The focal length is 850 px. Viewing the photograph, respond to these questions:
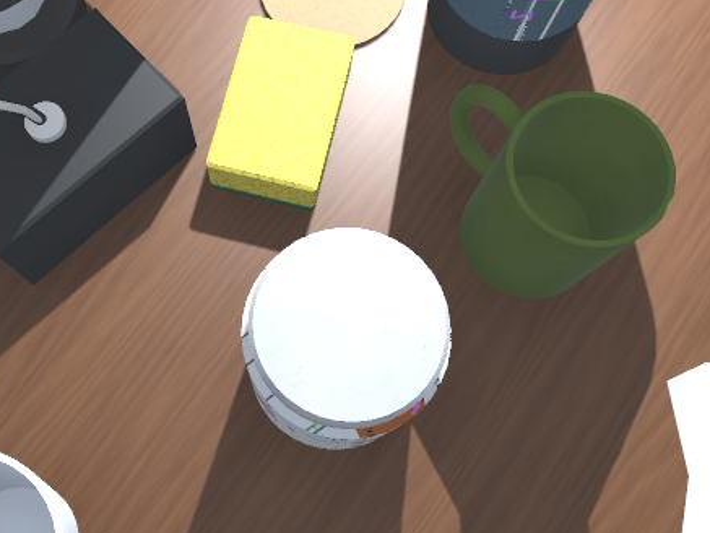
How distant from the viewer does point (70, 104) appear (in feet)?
1.371

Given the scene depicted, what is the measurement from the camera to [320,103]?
1.520 feet

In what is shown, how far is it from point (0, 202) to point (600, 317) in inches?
12.67

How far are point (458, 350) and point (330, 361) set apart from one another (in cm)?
14.4

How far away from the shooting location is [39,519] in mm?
428

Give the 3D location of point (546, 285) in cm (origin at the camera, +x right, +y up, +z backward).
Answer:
(9.7, -0.9, -45.1)

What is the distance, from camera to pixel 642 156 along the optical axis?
16.34 inches

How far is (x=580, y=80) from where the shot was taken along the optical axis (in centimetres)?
51.9

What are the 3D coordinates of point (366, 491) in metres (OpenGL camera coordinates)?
(0.005, -0.116, -0.450)

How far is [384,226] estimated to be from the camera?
1.597ft

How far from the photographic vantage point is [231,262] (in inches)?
18.67

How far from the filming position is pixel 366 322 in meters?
0.350
